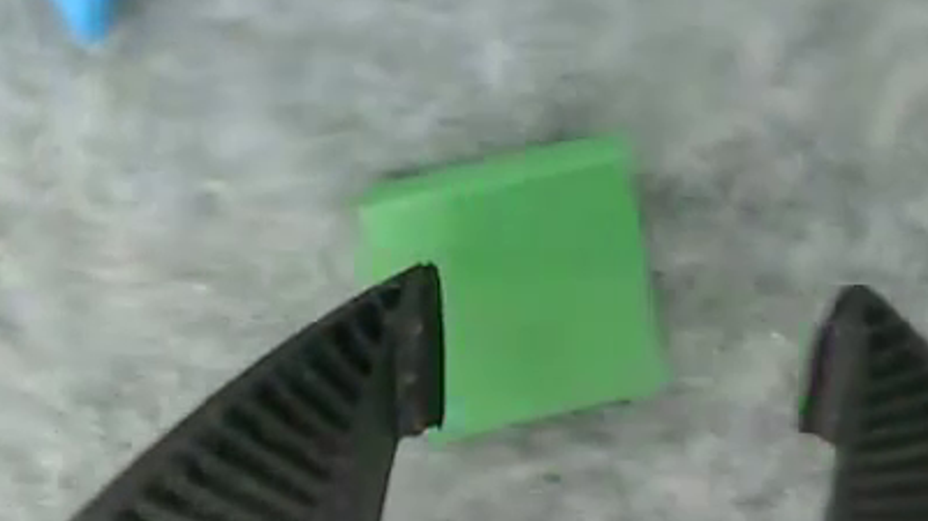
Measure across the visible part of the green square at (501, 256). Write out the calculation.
Physical span ≈ 3.6 cm
Endpoints: (480, 162), (538, 417)
Span in the image = sqrt((538 - 480)^2 + (417 - 162)^2) = 262 px
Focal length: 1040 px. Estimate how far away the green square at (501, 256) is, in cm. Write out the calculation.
Distance from the camera = focal length * physical span / span in the image = 1040 * 3.6 / 262 = 14.3 cm
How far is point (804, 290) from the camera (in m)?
0.152
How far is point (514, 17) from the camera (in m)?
0.137
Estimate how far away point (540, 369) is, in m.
0.141
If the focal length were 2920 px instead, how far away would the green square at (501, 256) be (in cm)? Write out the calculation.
Distance from the camera = focal length * physical span / span in the image = 2920 * 3.6 / 262 = 40.1 cm
